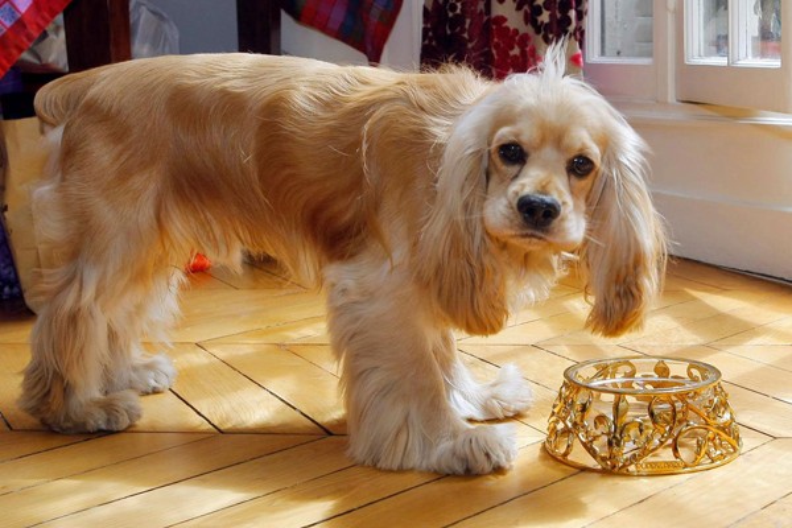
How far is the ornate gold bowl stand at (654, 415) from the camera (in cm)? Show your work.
Edges: (546, 428), (739, 428)
Physical size ≈ 17.5 cm
Apparent size = 739 - 546 = 193 px
Focal length ≈ 1790 px
Distance from the camera = focal length * physical size / apparent size = 1790 * 17.5 / 193 = 162.3 cm
